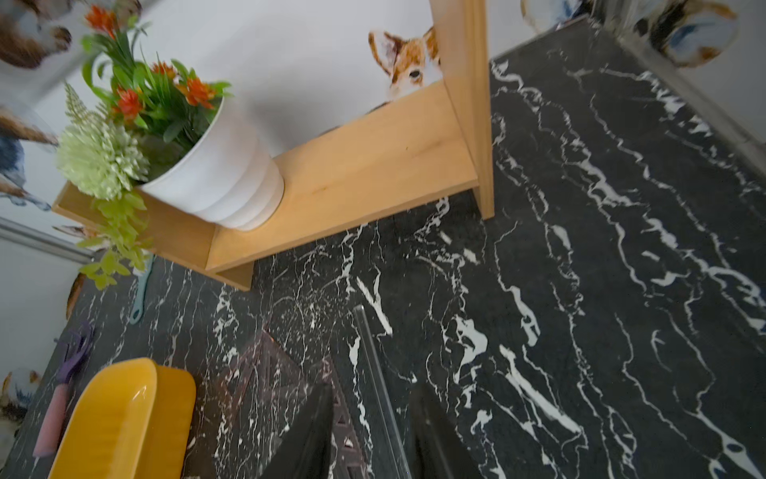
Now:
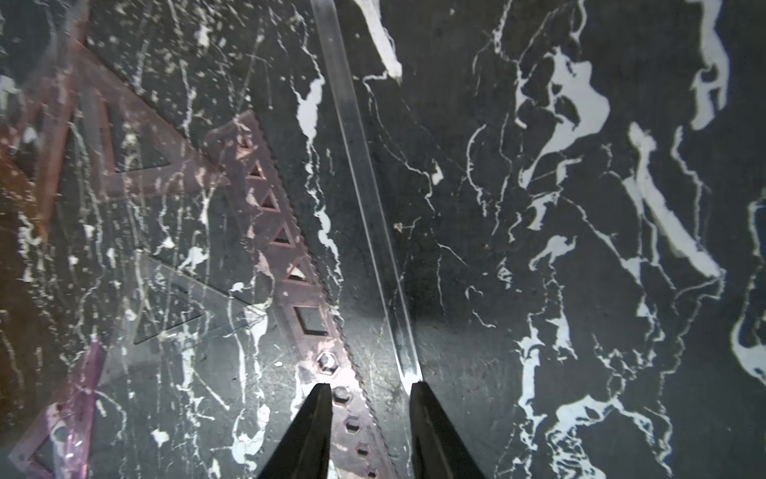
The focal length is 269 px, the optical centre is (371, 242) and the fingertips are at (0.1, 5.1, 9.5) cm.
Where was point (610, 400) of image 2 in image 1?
out of view
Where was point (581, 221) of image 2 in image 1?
[491, 401]
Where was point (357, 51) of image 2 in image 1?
[373, 324]
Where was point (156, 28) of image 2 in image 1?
[295, 322]
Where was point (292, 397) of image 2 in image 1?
out of view
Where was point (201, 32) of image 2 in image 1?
[312, 322]
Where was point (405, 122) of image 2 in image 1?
[396, 354]
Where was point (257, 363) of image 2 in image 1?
out of view
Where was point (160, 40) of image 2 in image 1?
[295, 327]
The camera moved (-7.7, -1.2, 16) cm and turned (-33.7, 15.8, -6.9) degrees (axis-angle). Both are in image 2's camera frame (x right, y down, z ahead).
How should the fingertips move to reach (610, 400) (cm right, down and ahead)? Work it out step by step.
In image 1: out of view, so can't triangulate
Estimated depth ≈ 13.2 cm
Right of the camera ≈ 11.8 cm
Down from the camera ≈ 7.3 cm
Offset = (right, down, depth) − fingertips = (11.8, 7.3, 13.2) − (0.1, 5.1, 9.5) = (11.7, 2.2, 3.7) cm
Is that point where the fingertips would close? no
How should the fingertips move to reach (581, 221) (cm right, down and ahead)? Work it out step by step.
In image 1: (491, 401)
Lens distortion: small
With the camera's turn undone = (491, 401) rotated by (33.7, -15.8, 6.9) degrees = (391, 229)
Parallax in x = 391 − 581 = -190 px
Pixels from centre = 391 − 371 = 20 px
Depth = (focal length × move right − pixels from centre × move ahead) ÷ parallax = (269 × (-7.7) − 20 × 16) ÷ (-190) = (-2071.3 − 320) ÷ (-190) = -2391.3 ÷ (-190) = 12.6 cm
Right of the camera = (x − centre x) × depth ÷ focal length = (581 − 371) × 12.6 ÷ 269 = 9.8 cm
Down from the camera = (y − centre y) × depth ÷ focal length = (221 − 242) × 12.6 ÷ 269 = -1.0 cm
Offset = (right, down, depth) − fingertips = (9.8, -1.0, 12.6) − (0.1, 5.1, 9.5) = (9.7, -6.1, 3.1) cm
Is that point where the fingertips would close? no
